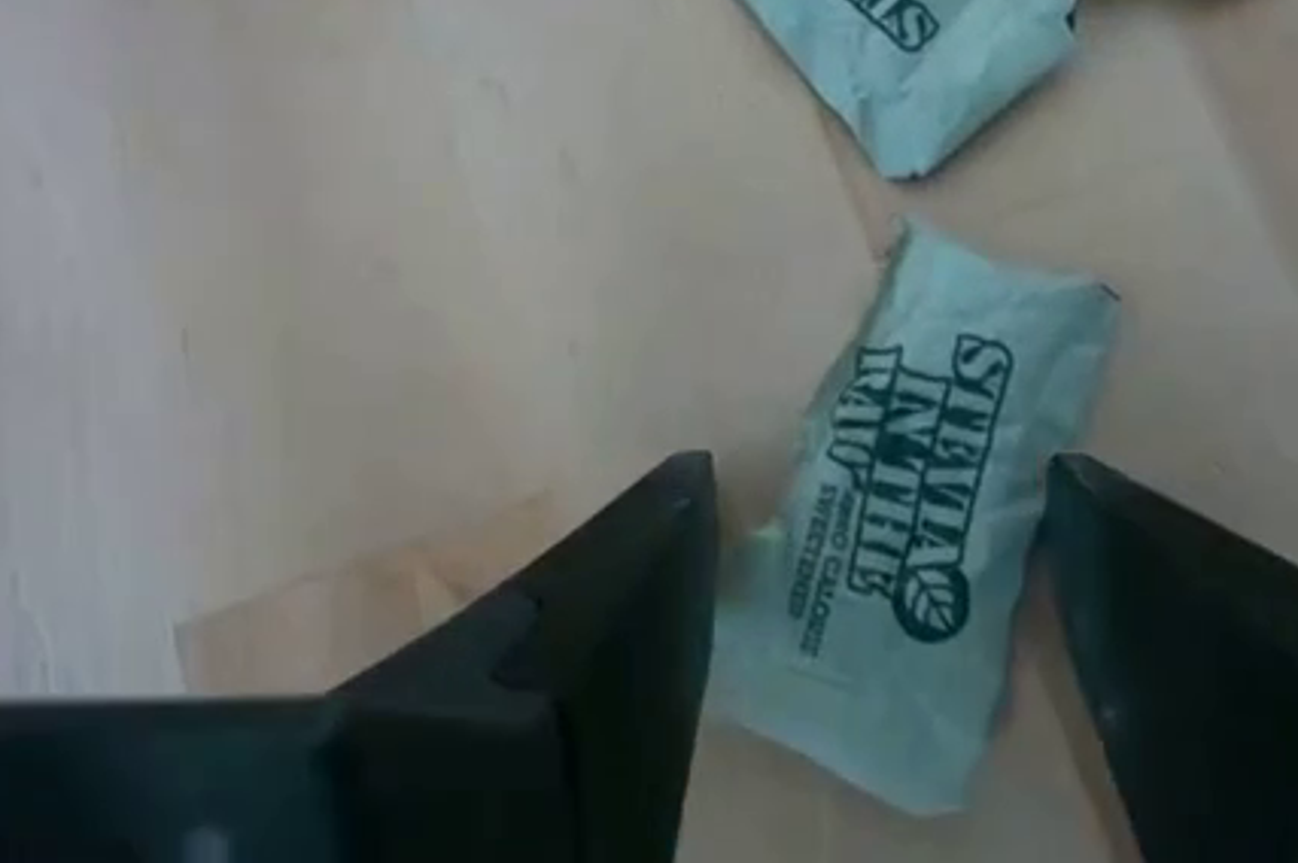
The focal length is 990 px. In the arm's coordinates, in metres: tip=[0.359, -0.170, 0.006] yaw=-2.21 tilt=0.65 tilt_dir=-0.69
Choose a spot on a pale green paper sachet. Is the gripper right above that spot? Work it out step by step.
Pale green paper sachet: pixel (880, 572)
Where the gripper would land: (886, 496)
Error right in the picture ≈ -0.001 m
Error up in the picture ≈ -0.008 m
Picture right, in the arm's axes = (cos(yaw), sin(yaw)) = (cos(-2.21), sin(-2.21)) = (-0.597, -0.803)
Picture up, in the arm's axes = (-sin(yaw), cos(yaw)) = (0.803, -0.597)
Move = error right × picture right + error up × picture up = -0.001 × (-0.597, -0.803) + (-0.008) × (0.803, -0.597) = (-0.006, 0.006) m
New position = tip + move = (0.359, -0.170) + (-0.006, 0.006) = (0.353, -0.164) m
Length of the move = √((-0.006)² + 0.006²) = 0.008 m
Lined up (within 0.02 m)? 0.008 < 0.02, so yes
